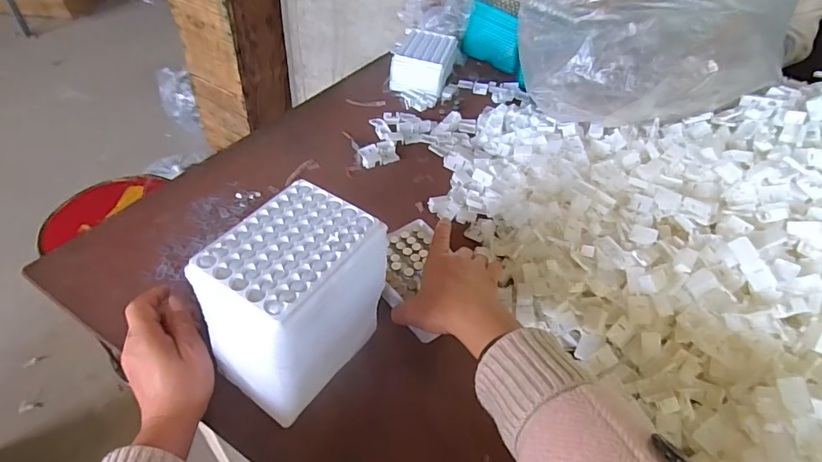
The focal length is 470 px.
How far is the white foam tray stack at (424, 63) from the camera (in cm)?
85.4
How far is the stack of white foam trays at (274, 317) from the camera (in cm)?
41.0
